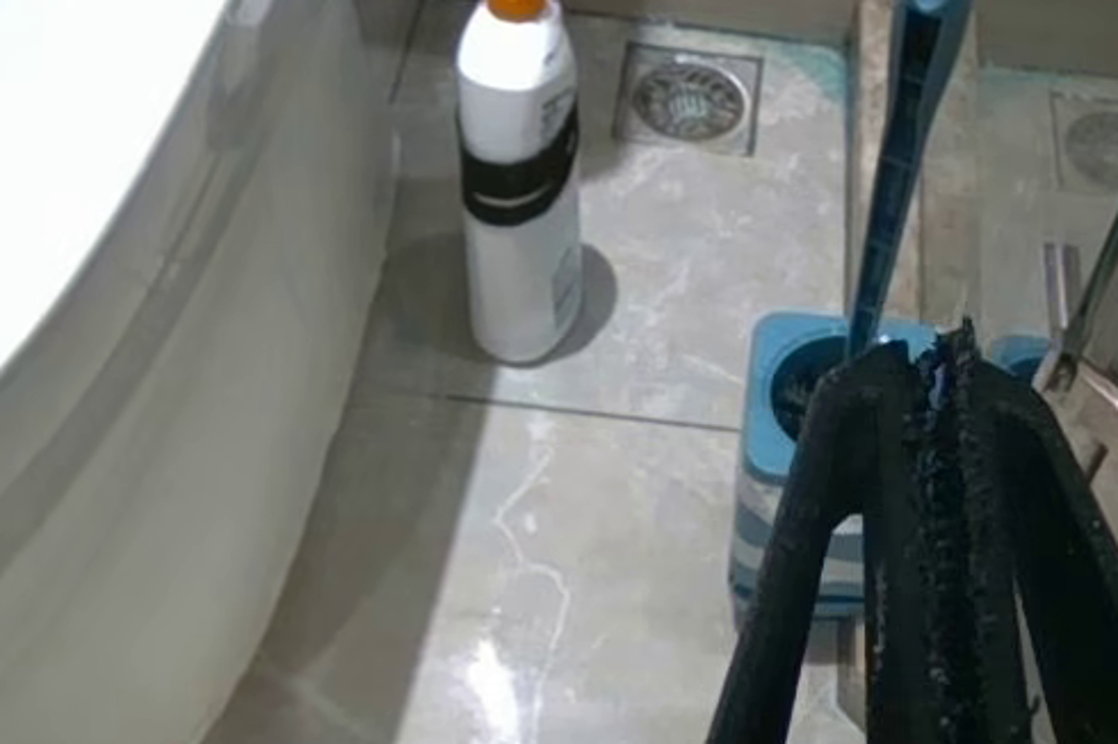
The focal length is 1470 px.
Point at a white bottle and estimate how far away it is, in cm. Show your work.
Pixel: (514, 46)
Edge pixels: (461, 154), (575, 149)
Apparent size = √((575 − 461)² + (154 − 149)²) = 114 px
True size ≈ 5.7 cm
Distance from the camera = focal length × true size / apparent size = 1470 × 5.7 / 114 = 73.5 cm
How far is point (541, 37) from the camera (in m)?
0.681
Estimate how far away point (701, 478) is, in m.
0.825
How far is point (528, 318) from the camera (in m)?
0.798
